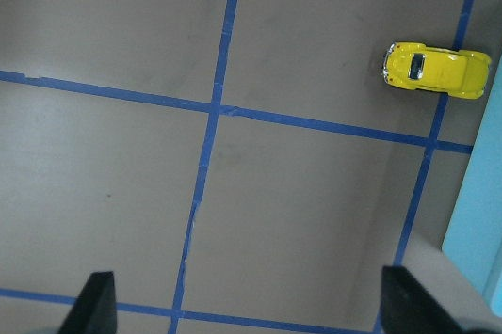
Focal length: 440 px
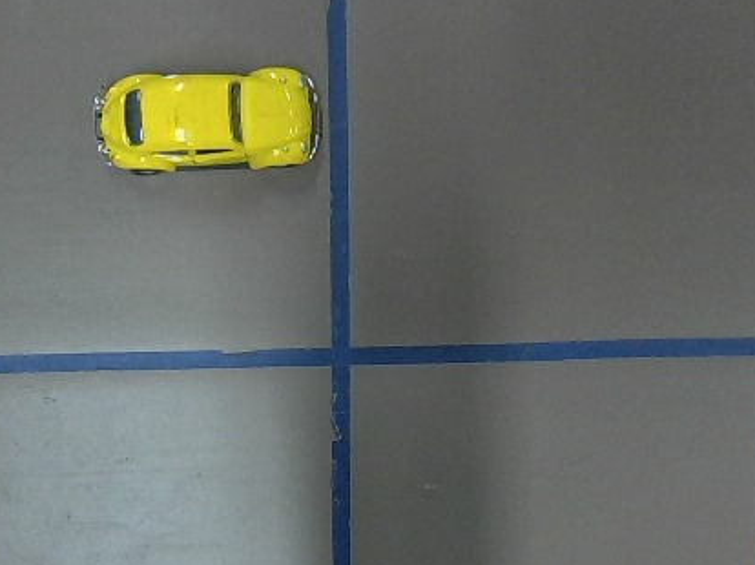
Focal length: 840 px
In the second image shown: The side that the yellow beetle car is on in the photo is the left.
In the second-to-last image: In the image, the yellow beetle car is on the right.
